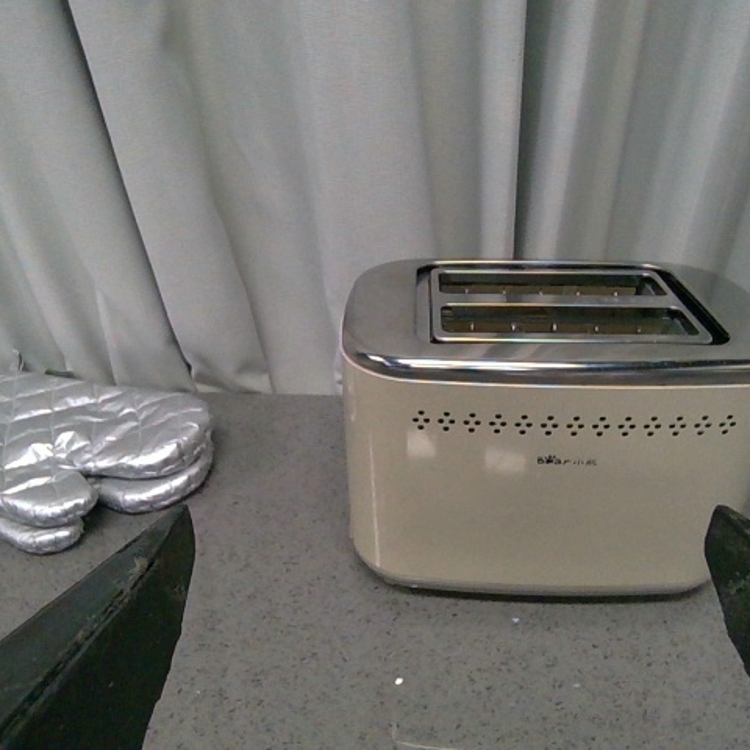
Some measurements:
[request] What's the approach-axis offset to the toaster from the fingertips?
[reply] Measured along the approach axis, the fingertips are short of the toaster by 0.192 m.
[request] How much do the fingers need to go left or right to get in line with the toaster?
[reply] The lateral shift required before the jaws line up with the toaster is 0.078 m right.
